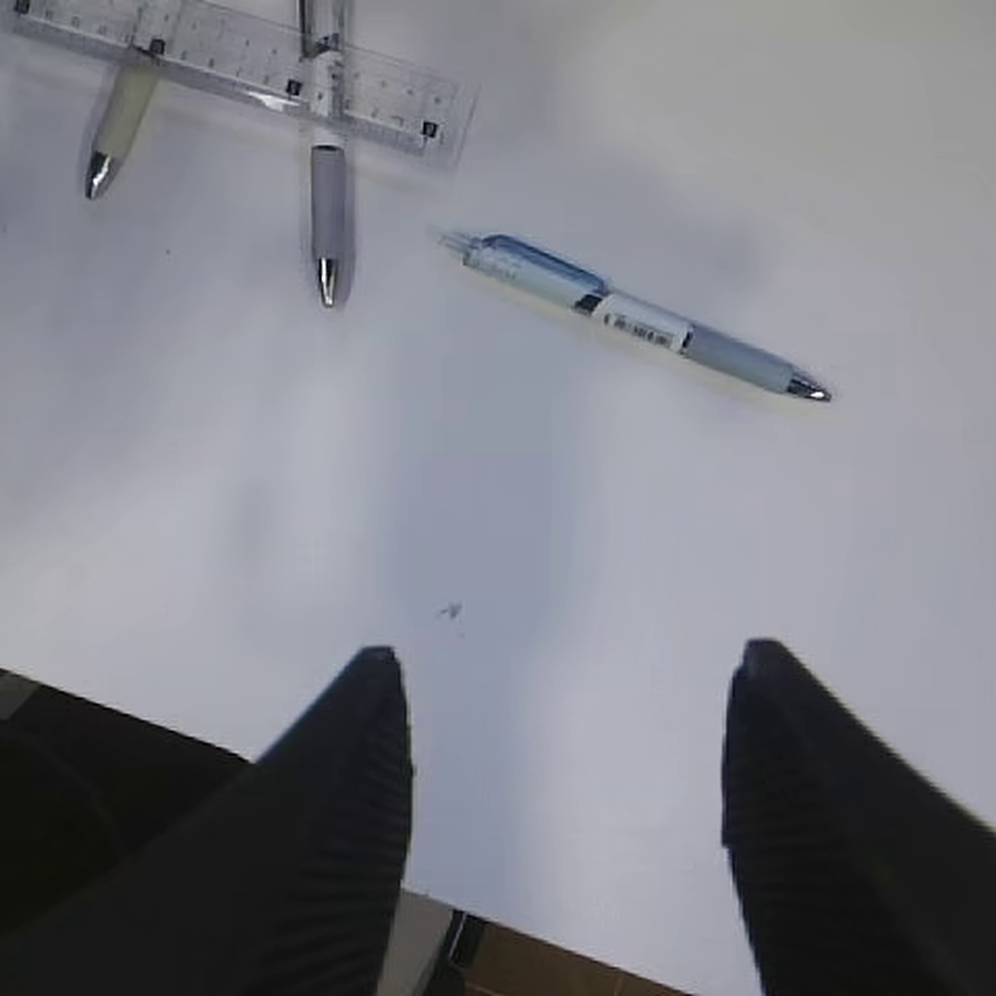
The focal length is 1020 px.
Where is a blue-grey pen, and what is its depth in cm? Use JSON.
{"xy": [503, 258], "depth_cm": 35.8}
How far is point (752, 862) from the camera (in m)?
0.106
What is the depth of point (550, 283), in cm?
35.8
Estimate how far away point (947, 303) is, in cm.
36.5
